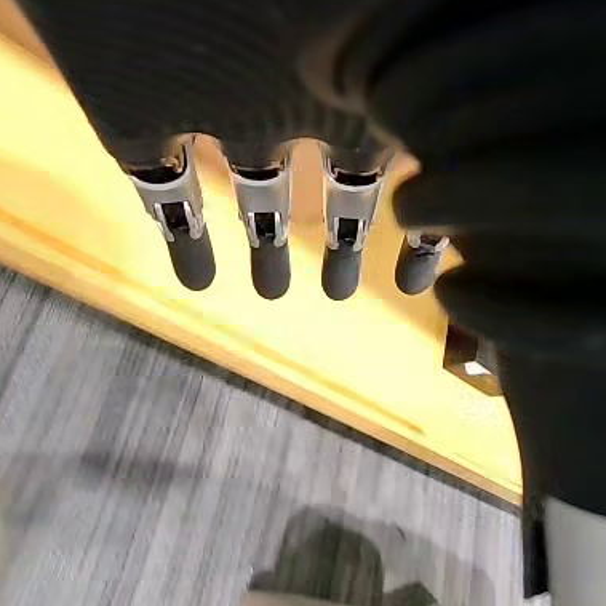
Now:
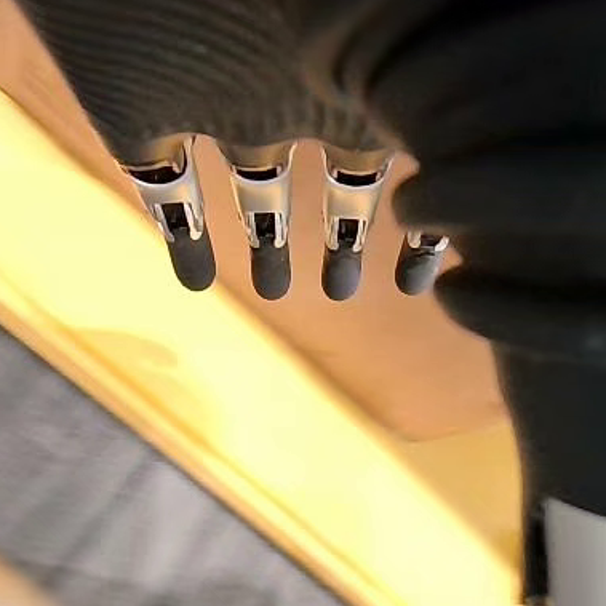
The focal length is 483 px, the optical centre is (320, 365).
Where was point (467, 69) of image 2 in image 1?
on the gripper
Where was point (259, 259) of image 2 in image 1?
on the gripper
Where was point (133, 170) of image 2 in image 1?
on the gripper
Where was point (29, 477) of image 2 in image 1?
out of view
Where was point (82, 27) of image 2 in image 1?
on the gripper
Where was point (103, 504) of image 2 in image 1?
out of view
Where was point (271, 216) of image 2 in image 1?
on the gripper
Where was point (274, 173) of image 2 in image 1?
on the gripper
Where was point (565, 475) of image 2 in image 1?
on the gripper
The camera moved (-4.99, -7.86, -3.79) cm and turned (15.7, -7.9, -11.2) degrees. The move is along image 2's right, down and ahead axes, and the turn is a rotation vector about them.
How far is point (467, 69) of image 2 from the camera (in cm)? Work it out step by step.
Same point in image 1: it moves with the camera, so can't triangulate
Depth: about 5.0 cm
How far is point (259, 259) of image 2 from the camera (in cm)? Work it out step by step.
Same point in image 1: it moves with the camera, so can't triangulate
Depth: about 17.2 cm
